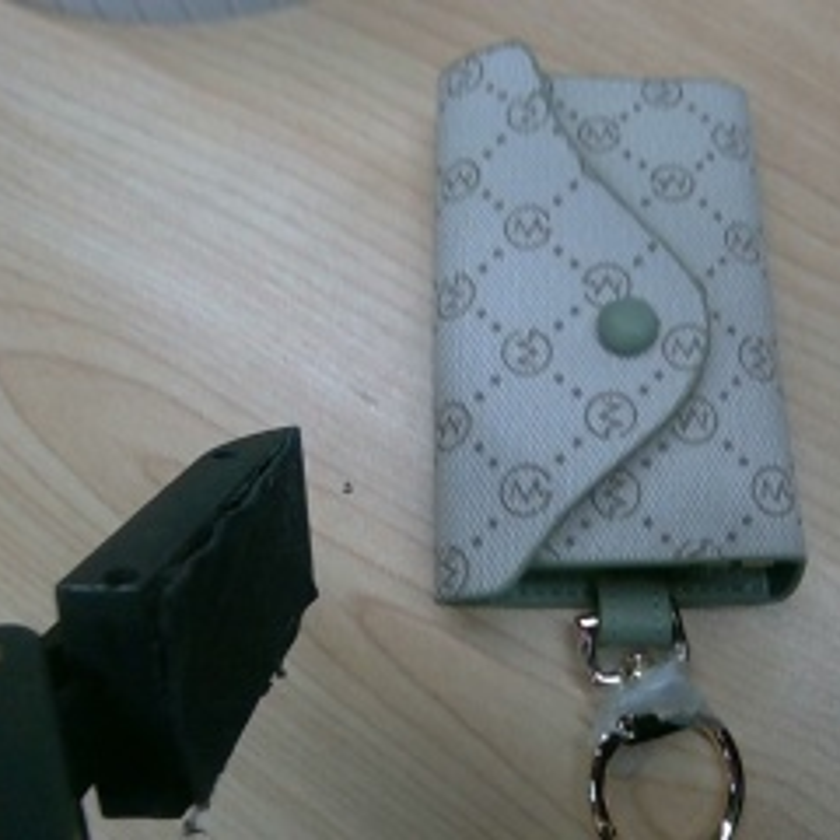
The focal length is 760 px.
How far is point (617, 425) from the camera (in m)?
0.124
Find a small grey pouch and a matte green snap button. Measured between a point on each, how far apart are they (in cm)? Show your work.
Small grey pouch: pixel (614, 463), depth ≈ 12.1 cm
Matte green snap button: pixel (624, 320), depth ≈ 12.8 cm
Difference in the image plane ≈ 2.4 cm
Depth difference = 12.8 - 12.1 = 0.7 cm
Distance = √(difference in the image plane² + depth difference²) = √(2.4² + 0.7²) = 2.5 cm
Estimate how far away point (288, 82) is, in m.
0.172
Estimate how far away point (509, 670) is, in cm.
13.6
